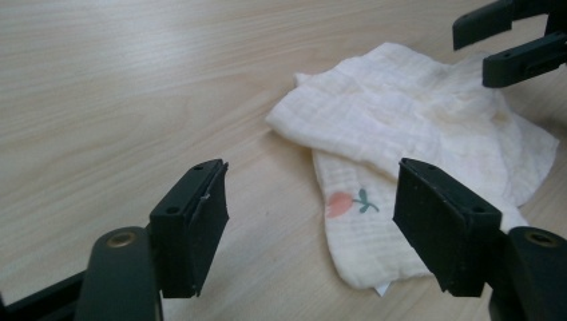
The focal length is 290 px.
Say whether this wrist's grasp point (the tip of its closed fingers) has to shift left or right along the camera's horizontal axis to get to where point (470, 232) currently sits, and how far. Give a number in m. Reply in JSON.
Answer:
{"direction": "right", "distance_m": 0.035}

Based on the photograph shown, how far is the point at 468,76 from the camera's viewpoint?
245mm

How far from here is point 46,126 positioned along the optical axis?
0.515 ft

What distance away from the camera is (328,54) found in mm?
251

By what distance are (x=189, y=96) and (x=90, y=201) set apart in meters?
0.086

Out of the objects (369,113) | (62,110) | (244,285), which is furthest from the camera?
(369,113)

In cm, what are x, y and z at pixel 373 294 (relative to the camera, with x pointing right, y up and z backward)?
(4.5, -6.8, -14.5)

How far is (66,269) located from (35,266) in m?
0.012

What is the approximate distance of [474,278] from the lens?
2.82 inches

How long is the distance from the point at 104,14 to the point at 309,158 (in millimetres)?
189

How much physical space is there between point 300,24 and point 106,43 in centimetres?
16.1

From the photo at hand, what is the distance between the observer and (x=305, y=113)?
190 millimetres

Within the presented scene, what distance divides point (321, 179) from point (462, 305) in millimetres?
100

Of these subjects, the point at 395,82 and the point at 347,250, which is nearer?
the point at 347,250

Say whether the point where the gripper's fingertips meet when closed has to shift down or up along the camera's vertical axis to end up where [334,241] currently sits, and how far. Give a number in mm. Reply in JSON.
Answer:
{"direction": "down", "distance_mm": 36}

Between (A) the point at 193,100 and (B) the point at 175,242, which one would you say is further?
(A) the point at 193,100

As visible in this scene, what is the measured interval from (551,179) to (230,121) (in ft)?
0.817

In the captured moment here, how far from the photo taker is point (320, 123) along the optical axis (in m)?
0.188

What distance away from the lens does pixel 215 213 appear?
8.9cm

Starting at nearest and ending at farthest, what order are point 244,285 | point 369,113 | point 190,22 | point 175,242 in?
point 175,242 → point 244,285 → point 369,113 → point 190,22

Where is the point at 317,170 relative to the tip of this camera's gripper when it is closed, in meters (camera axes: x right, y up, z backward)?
(0.011, 0.001, -0.066)

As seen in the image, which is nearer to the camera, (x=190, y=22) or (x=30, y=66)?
(x=30, y=66)

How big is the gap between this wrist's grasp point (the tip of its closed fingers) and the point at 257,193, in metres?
0.056

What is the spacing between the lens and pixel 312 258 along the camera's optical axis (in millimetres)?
149

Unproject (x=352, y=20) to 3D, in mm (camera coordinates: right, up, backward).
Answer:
(70, 142, -294)

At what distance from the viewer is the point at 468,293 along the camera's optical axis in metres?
0.073

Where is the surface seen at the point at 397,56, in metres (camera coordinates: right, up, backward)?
(0.102, 0.093, -0.258)
